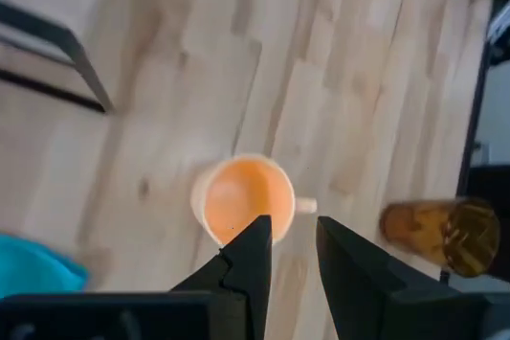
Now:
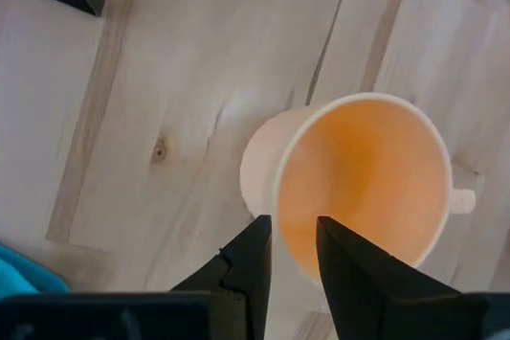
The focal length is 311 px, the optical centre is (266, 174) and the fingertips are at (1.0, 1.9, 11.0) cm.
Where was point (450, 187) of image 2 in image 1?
[293, 206]
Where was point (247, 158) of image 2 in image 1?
[194, 190]
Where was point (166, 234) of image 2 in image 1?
[149, 237]
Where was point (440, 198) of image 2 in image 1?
[289, 213]
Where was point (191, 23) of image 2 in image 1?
[161, 113]
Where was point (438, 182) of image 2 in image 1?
[289, 204]
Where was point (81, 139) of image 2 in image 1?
[97, 186]
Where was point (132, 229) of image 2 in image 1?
[126, 235]
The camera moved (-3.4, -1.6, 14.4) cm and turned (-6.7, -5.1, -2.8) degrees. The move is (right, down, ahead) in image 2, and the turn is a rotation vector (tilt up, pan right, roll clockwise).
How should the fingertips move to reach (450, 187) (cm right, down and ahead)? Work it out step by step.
In image 1: (293, 206)
Lens distortion: small
Without the rotation = (293, 206) rotated by (6.7, 5.1, 2.8) degrees = (320, 172)
Parallax in x = 320 - 450 = -130 px
Pixels from centre = 320 - 266 = 54 px
Depth = (focal length * move right - pixels from centre * move ahead) / parallax = (311 * (-3.4) - 54 * 14.4) / (-130) = (-1057.4 - 777.6) / (-130) = -1835 / (-130) = 14.1 cm
Right of the camera = (x - centre x) * depth / focal length = (450 - 266) * 14.1 / 311 = 8.3 cm
Down from the camera = (y - centre y) * depth / focal length = (187 - 174) * 14.1 / 311 = 0.6 cm
Offset = (right, down, depth) - fingertips = (8.3, 0.6, 14.1) - (1.0, 1.9, 11.0) = (7.3, -1.3, 3.1) cm
Is that point where the fingertips would close? no
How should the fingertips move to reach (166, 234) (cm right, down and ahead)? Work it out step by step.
In image 1: (149, 237)
Lens distortion: small
Without the rotation = (149, 237) rotated by (6.7, 5.1, 2.8) degrees = (179, 194)
Parallax in y = 194 - 234 = -40 px
Pixels from centre = 194 - 174 = 20 px
Depth = (focal length * move down - pixels from centre * move ahead) / parallax = (311 * (-1.6) - 20 * 14.4) / (-40) = (-497.6 - 288) / (-40) = -785.6 / (-40) = 19.6 cm
Right of the camera = (x - centre x) * depth / focal length = (166 - 266) * 19.6 / 311 = -6.3 cm
Down from the camera = (y - centre y) * depth / focal length = (234 - 174) * 19.6 / 311 = 3.8 cm
Offset = (right, down, depth) - fingertips = (-6.3, 3.8, 19.6) - (1.0, 1.9, 11.0) = (-7.3, 1.9, 8.6) cm
Is that point where the fingertips would close? no
